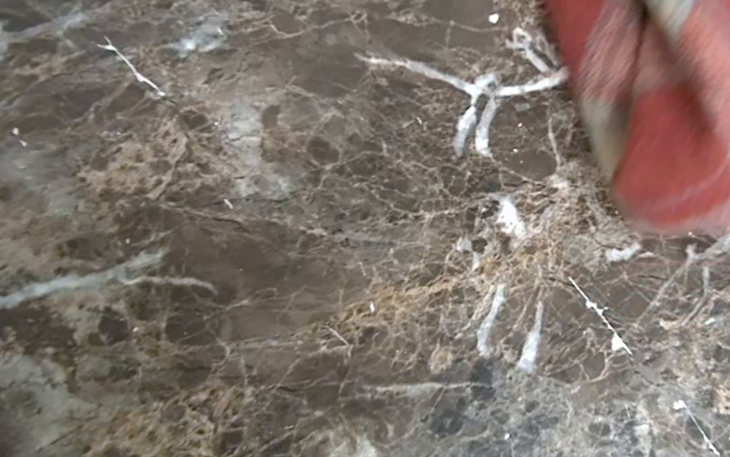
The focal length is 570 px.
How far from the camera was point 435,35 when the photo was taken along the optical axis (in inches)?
8.48

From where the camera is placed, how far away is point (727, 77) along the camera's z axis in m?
0.168

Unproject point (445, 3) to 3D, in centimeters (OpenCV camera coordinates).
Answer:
(3.3, -8.3, 21.9)

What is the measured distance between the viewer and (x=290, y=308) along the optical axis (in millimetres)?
193

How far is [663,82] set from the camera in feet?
0.597

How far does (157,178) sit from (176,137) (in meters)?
0.014

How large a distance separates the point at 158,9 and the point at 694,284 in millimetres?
215

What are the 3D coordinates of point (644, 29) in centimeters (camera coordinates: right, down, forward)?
(10.5, -7.0, 19.3)

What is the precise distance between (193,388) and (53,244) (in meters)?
0.057

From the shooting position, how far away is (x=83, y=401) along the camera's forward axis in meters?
0.185

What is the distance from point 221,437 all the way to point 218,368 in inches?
0.73

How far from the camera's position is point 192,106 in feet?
0.671

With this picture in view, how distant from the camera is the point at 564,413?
0.189 meters

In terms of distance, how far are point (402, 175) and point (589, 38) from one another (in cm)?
8.9

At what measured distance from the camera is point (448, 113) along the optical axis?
0.210m

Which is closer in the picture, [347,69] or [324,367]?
[324,367]

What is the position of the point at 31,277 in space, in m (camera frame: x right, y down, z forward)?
(-0.091, 0.012, 0.191)

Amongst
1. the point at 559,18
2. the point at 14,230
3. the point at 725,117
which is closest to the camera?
the point at 725,117

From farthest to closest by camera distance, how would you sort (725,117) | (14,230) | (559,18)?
(559,18)
(14,230)
(725,117)

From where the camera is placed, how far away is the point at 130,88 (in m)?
0.204

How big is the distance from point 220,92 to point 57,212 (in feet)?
0.188

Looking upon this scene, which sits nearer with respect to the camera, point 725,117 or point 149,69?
point 725,117

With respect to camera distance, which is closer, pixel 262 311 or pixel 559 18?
pixel 262 311
